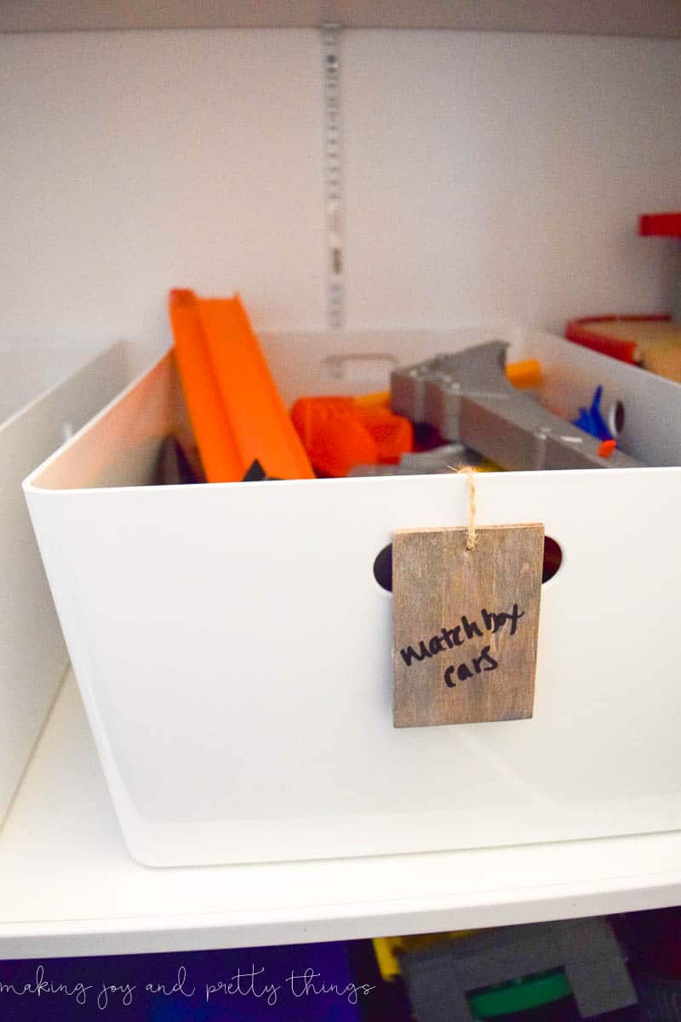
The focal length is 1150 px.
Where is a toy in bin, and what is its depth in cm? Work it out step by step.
Pixel: (231, 393)
Edge pixels: (188, 291), (267, 475)
Size in the image = √((267 − 188)² + (475 − 291)²) = 200 px
Actual size ≈ 12.2 cm
Distance = focal length × actual size ÷ size in the image = 1150 × 12.2 ÷ 200 = 70.2 cm
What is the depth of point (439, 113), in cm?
86.4
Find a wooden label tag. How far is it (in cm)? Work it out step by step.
Pixel: (466, 624)
Edge pixels: (451, 722), (477, 528)
Size in the image = √((477 − 451)² + (722 − 528)²) = 196 px
Actual size ≈ 8.2 cm
Distance = focal length × actual size ÷ size in the image = 1150 × 8.2 ÷ 196 = 48.1 cm
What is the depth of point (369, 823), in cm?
53.6
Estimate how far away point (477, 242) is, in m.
0.908
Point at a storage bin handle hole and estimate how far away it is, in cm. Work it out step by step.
Pixel: (546, 571)
Edge pixels: (374, 568), (562, 558)
Size in the image = √((562 − 374)² + (568 − 558)²) = 188 px
Actual size ≈ 8.6 cm
Distance = focal length × actual size ÷ size in the image = 1150 × 8.6 ÷ 188 = 52.6 cm
